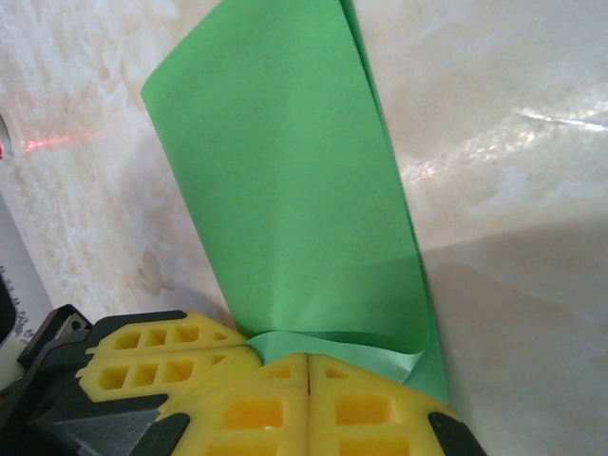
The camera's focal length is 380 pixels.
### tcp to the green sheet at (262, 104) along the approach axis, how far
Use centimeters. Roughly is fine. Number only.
4

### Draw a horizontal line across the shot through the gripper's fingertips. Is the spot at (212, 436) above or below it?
below

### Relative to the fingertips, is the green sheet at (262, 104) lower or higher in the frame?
higher

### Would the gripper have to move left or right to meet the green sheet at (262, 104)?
left

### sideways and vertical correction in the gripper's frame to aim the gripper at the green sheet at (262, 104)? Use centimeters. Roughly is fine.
1 left; 6 up

